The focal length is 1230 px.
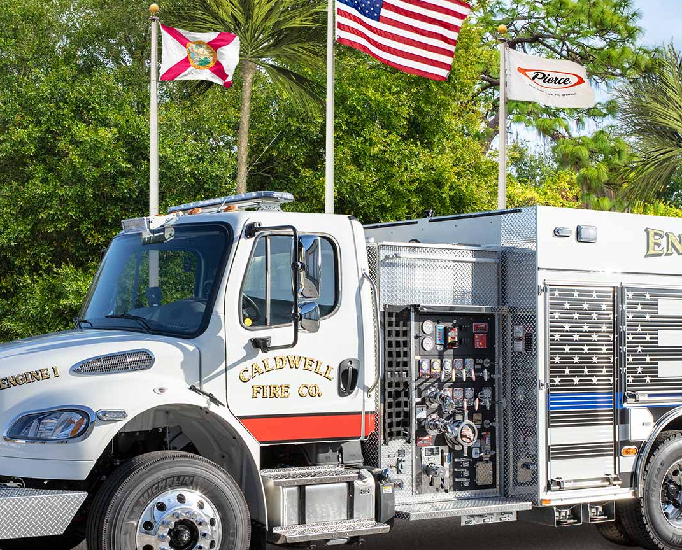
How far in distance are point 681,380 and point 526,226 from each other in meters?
2.00

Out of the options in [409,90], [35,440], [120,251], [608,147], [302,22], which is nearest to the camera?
[35,440]

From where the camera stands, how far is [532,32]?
34015 millimetres

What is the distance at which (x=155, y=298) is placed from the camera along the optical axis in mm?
8607

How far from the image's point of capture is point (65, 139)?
64.9 ft

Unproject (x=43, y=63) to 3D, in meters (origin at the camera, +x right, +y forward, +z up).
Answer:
(-5.52, 22.59, 3.92)

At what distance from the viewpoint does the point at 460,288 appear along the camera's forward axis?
9302 mm

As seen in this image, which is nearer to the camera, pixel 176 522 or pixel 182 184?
pixel 176 522

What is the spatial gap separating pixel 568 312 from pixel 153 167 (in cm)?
546

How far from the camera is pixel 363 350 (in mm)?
8617

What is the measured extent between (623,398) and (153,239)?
3875 millimetres

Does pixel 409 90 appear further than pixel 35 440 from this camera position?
Yes

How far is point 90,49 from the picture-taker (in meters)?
23.9

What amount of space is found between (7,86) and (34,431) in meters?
15.4

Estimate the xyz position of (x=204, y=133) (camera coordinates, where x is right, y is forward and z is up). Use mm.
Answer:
(-2318, 20649, 2402)

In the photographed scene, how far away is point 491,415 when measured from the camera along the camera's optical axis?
9.47 meters

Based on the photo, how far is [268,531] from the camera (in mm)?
8077

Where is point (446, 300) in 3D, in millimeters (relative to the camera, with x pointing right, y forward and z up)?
(786, 9198, -185)

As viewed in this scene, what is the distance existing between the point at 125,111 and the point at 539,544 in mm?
11692

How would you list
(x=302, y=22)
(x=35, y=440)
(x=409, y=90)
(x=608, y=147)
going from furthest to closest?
(x=608, y=147) → (x=409, y=90) → (x=302, y=22) → (x=35, y=440)

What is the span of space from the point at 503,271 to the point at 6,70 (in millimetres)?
15509

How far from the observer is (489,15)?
3368 centimetres

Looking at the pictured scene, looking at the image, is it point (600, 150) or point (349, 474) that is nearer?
point (349, 474)
